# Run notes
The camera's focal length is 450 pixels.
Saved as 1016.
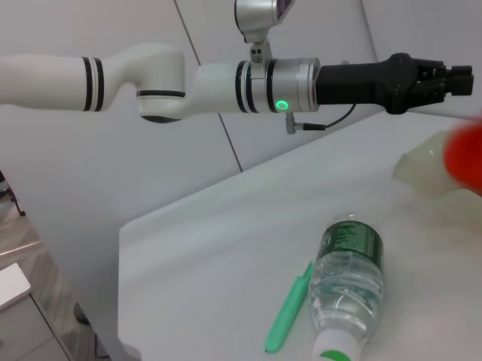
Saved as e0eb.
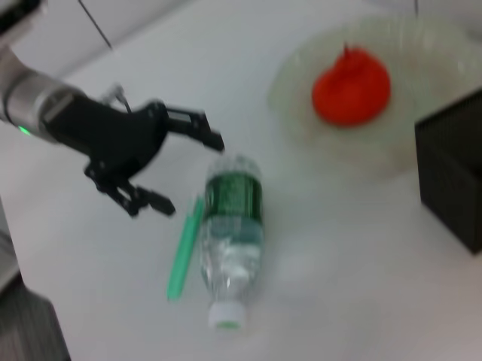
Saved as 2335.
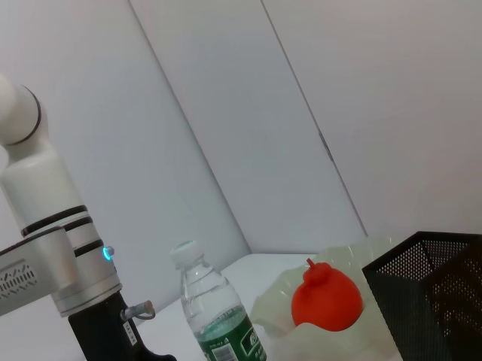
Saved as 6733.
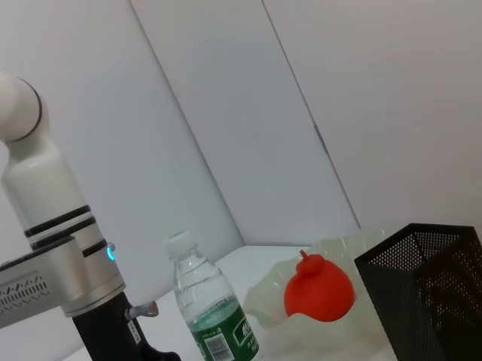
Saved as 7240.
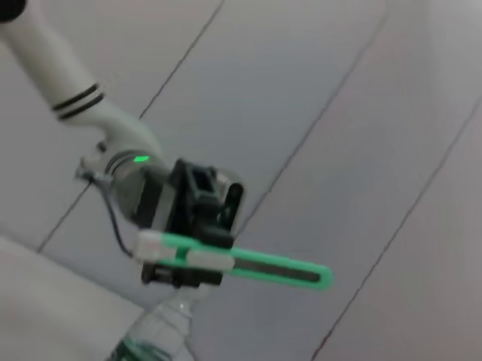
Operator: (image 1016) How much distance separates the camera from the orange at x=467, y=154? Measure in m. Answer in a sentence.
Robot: That's 0.482 meters.
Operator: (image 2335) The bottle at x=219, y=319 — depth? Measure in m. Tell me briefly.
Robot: Maybe 0.467 meters.
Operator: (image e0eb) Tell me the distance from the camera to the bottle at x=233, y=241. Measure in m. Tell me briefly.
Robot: 0.405 meters from the camera.
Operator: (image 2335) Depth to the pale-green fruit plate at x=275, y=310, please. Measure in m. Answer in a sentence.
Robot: The camera is 0.573 meters from the pale-green fruit plate at x=275, y=310.
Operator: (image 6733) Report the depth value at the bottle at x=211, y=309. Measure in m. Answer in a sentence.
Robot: It's roughly 0.470 meters from the lens.
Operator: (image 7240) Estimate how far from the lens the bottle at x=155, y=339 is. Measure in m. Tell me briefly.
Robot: Roughly 0.485 meters.
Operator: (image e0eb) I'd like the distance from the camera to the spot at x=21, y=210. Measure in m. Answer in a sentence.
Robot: The depth is 0.620 meters.
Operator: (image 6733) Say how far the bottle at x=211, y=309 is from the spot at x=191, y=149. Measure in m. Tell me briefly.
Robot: About 0.592 meters, straight-line.
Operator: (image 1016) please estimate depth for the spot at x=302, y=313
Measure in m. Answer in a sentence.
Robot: It's roughly 0.431 meters from the lens.
